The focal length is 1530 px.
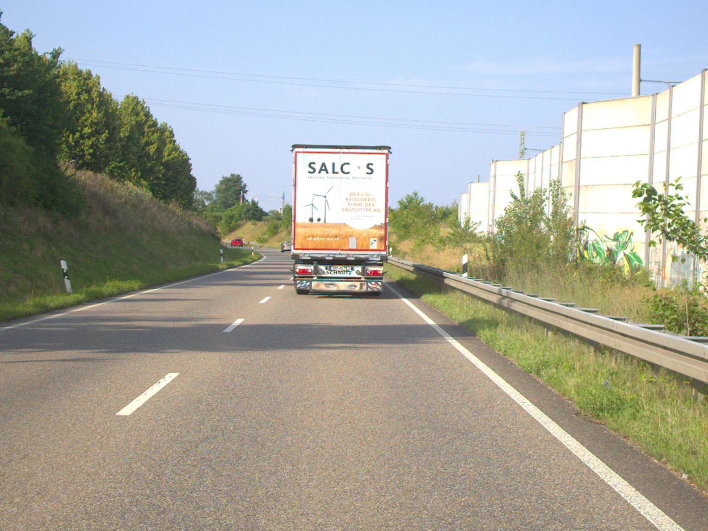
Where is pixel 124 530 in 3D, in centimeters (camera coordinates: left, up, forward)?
(120, -138, 802)

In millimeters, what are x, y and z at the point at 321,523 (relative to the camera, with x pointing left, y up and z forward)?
(176, -1382, 8267)

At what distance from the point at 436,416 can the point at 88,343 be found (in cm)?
949

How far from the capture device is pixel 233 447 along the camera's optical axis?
11287 mm

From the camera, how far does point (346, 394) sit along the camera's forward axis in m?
15.2

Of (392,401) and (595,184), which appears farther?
(595,184)

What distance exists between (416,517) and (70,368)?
10.0 meters

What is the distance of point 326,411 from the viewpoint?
13.7 metres

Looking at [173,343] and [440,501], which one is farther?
[173,343]

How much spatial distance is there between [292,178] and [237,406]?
25.8 m

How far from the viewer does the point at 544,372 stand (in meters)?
17.3

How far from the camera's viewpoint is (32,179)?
55113mm

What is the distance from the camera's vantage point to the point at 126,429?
1218 cm

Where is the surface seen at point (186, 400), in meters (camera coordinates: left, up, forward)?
(1.56, -1.26, 14.32)

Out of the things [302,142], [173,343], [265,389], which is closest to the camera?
[265,389]

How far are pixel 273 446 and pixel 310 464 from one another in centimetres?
103

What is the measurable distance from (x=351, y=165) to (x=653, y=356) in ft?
84.1

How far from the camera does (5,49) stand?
204ft

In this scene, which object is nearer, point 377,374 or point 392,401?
point 392,401

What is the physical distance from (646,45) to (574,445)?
48430 millimetres

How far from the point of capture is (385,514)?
8.60m

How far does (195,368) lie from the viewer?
17.9m

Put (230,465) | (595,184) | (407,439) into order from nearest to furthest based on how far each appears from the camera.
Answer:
(230,465) < (407,439) < (595,184)
